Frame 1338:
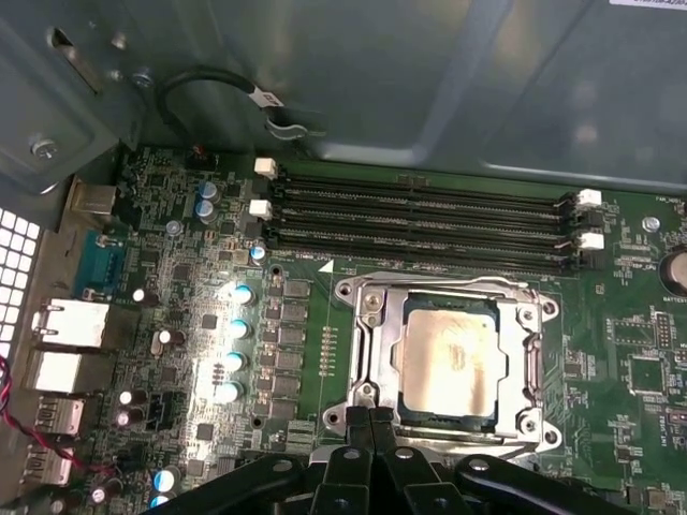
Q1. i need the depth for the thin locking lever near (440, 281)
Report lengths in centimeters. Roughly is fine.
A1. 19 cm.

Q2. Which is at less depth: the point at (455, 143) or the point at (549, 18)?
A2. The point at (549, 18).

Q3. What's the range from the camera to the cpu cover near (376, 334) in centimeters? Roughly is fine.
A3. 18 cm.

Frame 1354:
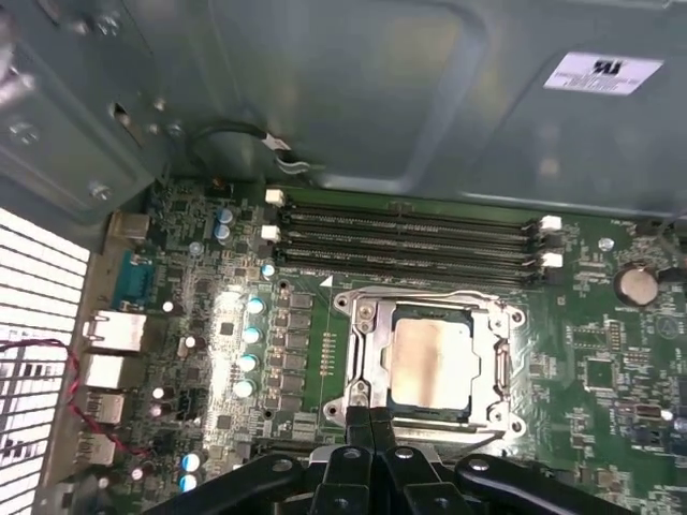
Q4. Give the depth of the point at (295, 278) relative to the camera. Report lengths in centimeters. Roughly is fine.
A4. 23 cm.

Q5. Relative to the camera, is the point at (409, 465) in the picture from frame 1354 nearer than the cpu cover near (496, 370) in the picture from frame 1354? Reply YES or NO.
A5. YES.

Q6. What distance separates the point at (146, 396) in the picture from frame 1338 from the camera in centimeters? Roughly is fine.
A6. 18 cm.

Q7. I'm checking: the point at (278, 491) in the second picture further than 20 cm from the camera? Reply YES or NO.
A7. NO.

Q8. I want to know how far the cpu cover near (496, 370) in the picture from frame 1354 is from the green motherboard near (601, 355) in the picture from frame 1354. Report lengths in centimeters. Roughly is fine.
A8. 6 cm.

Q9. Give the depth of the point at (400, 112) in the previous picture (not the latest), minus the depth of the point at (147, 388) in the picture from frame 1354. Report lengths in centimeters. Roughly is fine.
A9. -4 cm.

